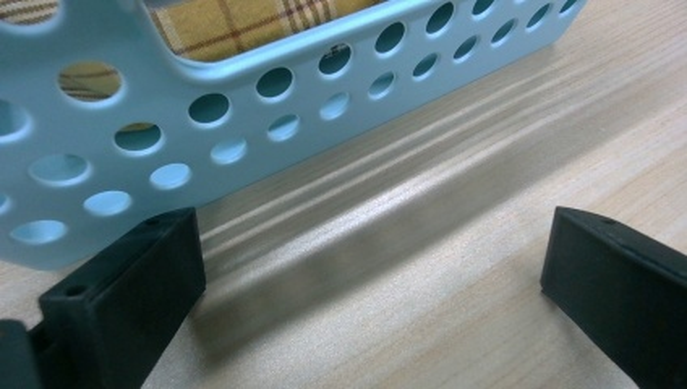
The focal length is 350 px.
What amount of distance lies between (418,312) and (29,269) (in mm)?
148

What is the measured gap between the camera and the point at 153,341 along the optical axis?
0.08m

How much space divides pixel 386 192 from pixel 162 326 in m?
0.10

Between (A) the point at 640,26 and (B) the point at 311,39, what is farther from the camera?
(A) the point at 640,26

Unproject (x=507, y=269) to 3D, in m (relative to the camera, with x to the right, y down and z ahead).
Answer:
(0.065, 0.030, 0.139)

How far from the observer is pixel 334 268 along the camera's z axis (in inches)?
5.45

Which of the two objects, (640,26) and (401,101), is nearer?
(401,101)

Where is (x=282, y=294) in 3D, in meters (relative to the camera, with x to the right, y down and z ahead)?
(-0.023, 0.038, 0.134)

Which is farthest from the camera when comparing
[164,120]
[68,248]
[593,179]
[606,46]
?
[606,46]

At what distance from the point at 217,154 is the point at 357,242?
63 mm

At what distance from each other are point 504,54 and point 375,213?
10.7 cm

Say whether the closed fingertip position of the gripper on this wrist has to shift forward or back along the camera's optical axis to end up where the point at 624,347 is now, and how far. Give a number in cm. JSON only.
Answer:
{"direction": "back", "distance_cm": 3.3}

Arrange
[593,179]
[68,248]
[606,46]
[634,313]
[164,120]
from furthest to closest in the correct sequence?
1. [606,46]
2. [593,179]
3. [68,248]
4. [164,120]
5. [634,313]

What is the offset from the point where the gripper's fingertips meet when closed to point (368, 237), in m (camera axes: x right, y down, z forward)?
(0.001, 0.010, 0.031)

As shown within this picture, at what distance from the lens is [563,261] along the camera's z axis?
9.6cm

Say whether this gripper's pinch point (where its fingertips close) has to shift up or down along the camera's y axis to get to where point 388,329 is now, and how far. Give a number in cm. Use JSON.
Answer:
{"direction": "down", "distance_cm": 4.2}

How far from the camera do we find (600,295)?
0.09 meters

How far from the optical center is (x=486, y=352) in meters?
0.13

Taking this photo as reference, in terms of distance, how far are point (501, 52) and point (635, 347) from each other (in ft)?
0.46

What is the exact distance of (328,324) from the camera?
0.13 metres

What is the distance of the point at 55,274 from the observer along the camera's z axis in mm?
133

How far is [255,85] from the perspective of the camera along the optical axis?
0.11 metres

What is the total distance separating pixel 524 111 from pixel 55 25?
18.2cm

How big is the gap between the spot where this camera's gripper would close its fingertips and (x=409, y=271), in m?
0.04

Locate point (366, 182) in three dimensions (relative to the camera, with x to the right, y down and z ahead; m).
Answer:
(0.010, -0.006, 0.156)

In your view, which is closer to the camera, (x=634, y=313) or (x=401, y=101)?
(x=634, y=313)

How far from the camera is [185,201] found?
0.453 feet
